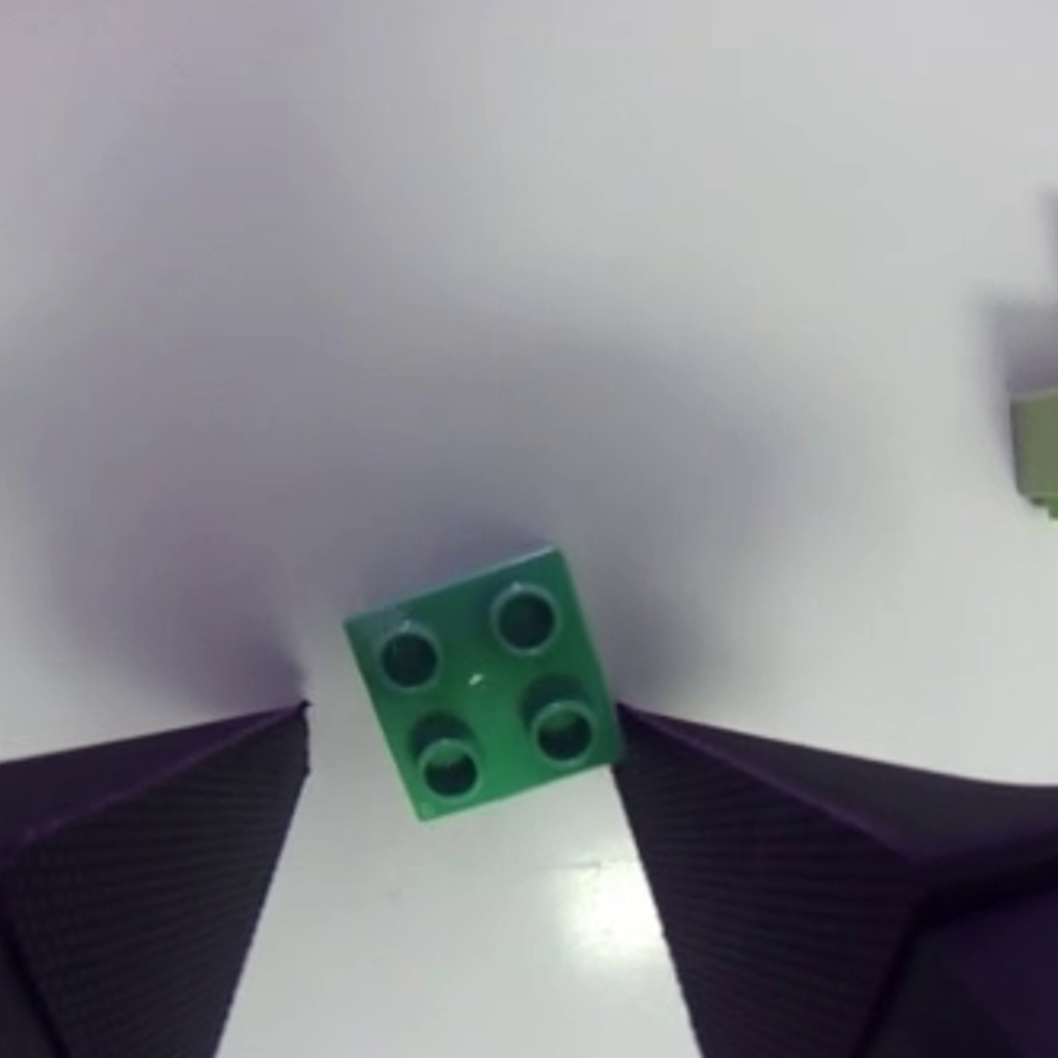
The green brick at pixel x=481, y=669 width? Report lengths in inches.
About 1.2in.

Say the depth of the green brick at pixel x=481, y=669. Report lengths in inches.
About 3.9in.

